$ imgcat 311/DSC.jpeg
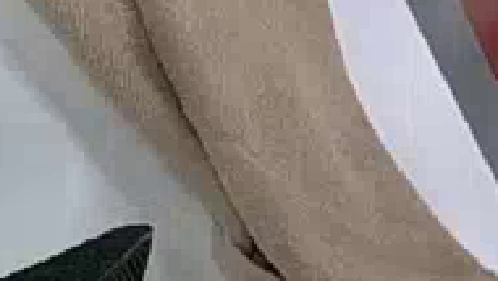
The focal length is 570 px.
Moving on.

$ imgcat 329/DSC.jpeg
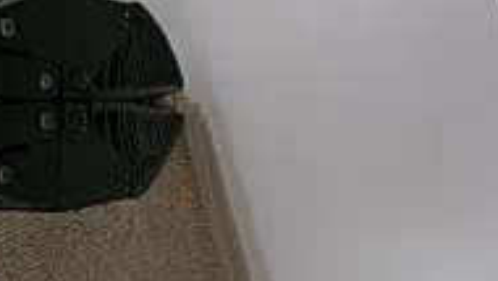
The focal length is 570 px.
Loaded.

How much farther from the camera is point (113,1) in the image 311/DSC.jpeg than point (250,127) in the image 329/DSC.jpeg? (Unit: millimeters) 41 mm
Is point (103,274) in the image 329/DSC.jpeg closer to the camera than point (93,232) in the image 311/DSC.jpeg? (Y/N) Y
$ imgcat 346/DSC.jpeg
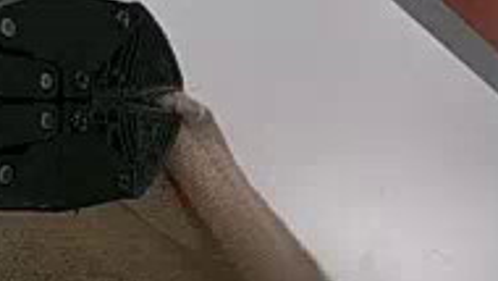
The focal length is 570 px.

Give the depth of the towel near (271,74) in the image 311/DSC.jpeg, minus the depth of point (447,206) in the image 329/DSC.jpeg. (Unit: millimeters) 50 mm
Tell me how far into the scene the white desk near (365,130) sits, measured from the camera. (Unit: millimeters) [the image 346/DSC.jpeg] 403 mm
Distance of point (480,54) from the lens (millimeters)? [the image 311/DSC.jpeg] 2107 mm
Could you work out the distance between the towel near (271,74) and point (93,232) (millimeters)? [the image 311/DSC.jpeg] 125 mm
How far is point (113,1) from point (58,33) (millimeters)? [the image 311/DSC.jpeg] 29 mm
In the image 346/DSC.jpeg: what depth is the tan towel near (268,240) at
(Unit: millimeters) 313 mm
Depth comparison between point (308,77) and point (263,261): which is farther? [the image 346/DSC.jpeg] point (308,77)
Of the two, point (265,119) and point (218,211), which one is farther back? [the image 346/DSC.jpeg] point (265,119)
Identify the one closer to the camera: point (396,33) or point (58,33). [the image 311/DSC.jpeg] point (58,33)
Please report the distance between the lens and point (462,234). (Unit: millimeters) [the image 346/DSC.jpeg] 409 mm
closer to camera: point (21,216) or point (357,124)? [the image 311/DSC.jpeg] point (21,216)
